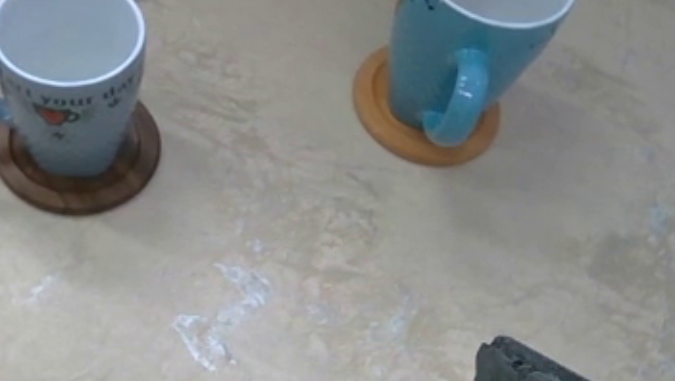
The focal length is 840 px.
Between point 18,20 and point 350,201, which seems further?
point 350,201

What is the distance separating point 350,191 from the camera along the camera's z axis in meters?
0.470

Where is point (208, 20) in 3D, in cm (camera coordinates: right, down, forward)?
(-8.0, -10.4, 51.7)

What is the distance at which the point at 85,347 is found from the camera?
0.381m

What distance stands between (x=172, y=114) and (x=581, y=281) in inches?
9.64

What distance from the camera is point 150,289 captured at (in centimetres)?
40.6

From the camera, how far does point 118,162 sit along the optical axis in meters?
0.434

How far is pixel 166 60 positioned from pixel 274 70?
0.064 m

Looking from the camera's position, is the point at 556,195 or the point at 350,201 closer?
the point at 350,201

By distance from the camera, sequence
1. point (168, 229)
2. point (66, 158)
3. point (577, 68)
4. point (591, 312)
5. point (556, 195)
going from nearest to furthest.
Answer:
1. point (66, 158)
2. point (168, 229)
3. point (591, 312)
4. point (556, 195)
5. point (577, 68)

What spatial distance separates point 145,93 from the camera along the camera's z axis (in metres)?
0.475

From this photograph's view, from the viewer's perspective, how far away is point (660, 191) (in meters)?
0.524

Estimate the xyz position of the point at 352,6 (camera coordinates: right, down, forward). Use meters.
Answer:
(0.008, -0.117, 0.553)

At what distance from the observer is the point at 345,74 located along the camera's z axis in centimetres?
51.8

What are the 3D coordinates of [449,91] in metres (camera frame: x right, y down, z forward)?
(0.055, -0.050, 0.444)

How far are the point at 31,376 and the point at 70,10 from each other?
17.2 cm

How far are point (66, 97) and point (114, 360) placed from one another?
0.409 ft

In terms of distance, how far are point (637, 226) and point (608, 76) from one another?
0.115 metres

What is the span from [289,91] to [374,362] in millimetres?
173

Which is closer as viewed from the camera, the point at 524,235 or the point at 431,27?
the point at 431,27

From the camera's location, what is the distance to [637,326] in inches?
18.31

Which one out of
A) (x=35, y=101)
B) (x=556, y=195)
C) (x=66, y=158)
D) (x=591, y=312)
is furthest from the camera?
(x=556, y=195)

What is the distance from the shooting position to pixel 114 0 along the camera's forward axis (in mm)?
385
